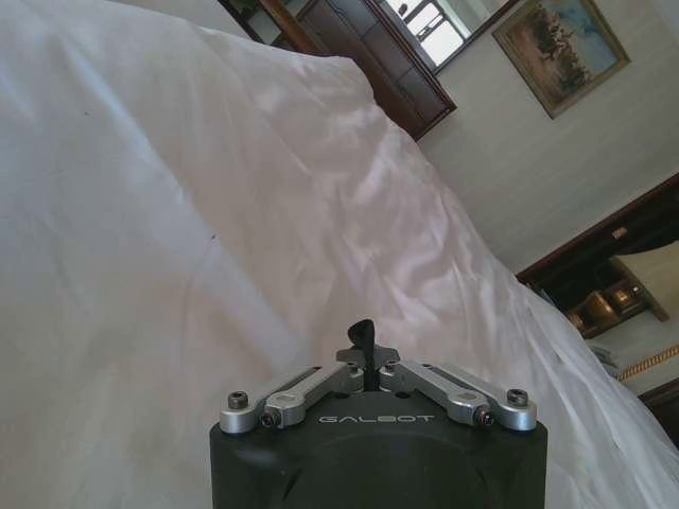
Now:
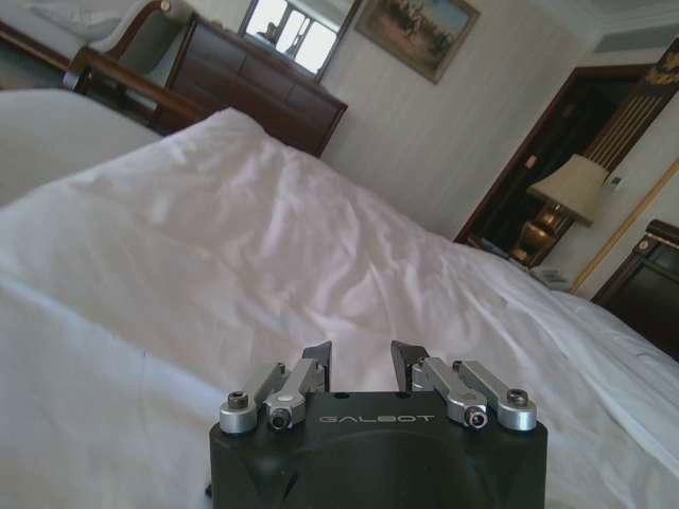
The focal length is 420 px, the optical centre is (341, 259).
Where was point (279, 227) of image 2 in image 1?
[376, 182]
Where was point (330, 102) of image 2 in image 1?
[440, 97]
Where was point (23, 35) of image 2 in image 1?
out of view
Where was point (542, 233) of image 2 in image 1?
[608, 308]
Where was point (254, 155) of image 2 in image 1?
[363, 108]
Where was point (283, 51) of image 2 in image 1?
[412, 33]
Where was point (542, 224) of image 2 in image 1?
[611, 299]
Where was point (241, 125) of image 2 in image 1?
[356, 78]
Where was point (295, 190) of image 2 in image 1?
[394, 157]
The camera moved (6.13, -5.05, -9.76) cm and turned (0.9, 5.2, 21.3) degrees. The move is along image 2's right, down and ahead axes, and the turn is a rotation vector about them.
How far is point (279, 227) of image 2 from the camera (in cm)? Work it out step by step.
Match in image 1: (376, 182)
Lens distortion: small
Corrected for the turn = (376, 182) rotated by (-0.9, -5.2, -21.3) degrees = (310, 188)
Shift in y = 188 - 227 = -39 px
Pixels from centre = 188 - 259 = -71 px
Depth = (focal length * move down - pixels from centre * move ahead) / shift = (420 * (-5.05) - (-71) * (-9.76)) / (-39) = (-2121 - 692.96) / (-39) = -2813.96 / (-39) = 72.2 cm
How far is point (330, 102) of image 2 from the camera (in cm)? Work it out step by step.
Match in image 1: (440, 97)
Lens distortion: small
Corrected for the turn = (440, 97) rotated by (-0.9, -5.2, -21.3) degrees = (338, 89)
Shift in y = 89 - 102 = -13 px
Pixels from centre = 89 - 259 = -170 px
Depth = (focal length * move down - pixels from centre * move ahead) / shift = (420 * (-5.05) - (-170) * (-9.76)) / (-13) = (-2121 - 1659.2) / (-13) = -3780.2 / (-13) = 290.8 cm
